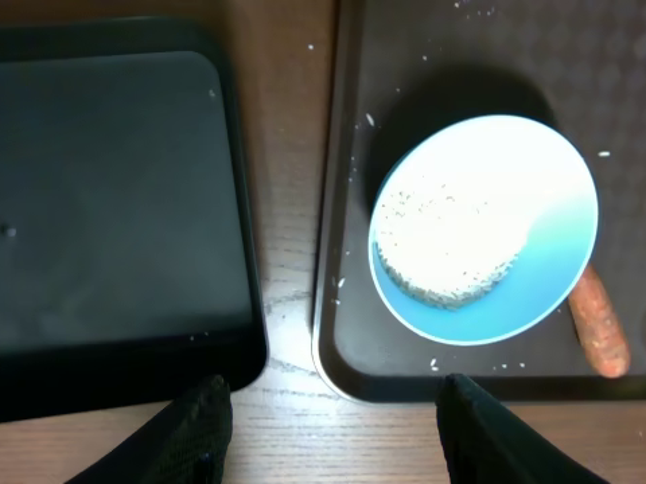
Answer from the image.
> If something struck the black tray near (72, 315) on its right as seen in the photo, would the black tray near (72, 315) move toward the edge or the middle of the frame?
The edge.
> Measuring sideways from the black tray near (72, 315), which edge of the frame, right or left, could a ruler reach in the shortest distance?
Left.
